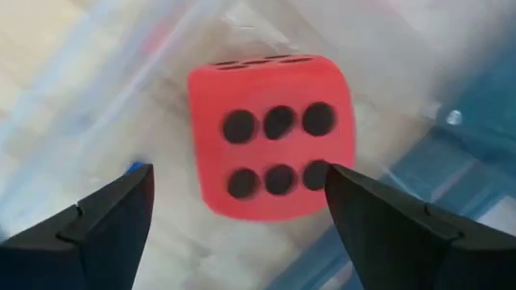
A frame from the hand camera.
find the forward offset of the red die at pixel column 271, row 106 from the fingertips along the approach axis About 0.05 m along the axis.
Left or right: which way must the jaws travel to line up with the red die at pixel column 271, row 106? The answer is right.
